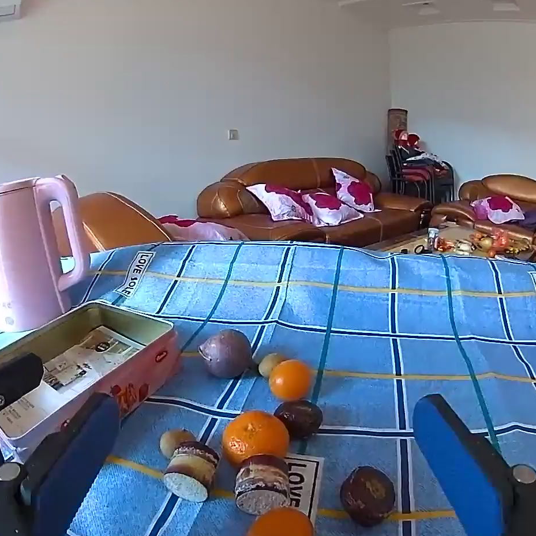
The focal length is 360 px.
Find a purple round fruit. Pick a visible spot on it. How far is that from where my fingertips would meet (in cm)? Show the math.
Where the fingertips would meet: at (268, 391), depth: about 12.9 cm
Purple round fruit: at (225, 353), depth: about 31.9 cm
Forward = object depth - fingertip depth = 31.9 - 12.9 = 19.0 cm
Right of the fingertips: about -3.8 cm
Down from the fingertips: about 1.9 cm
Straight-line distance = sqrt(forward^2 + right^2 + down^2) = sqrt(19.0^2 + (-3.8)^2 + 1.9^2) = 19.5 cm
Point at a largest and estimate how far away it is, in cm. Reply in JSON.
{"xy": [254, 437], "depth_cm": 22.3}
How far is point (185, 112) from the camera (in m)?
2.413
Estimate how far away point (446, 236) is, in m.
1.866
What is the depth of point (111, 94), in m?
2.007
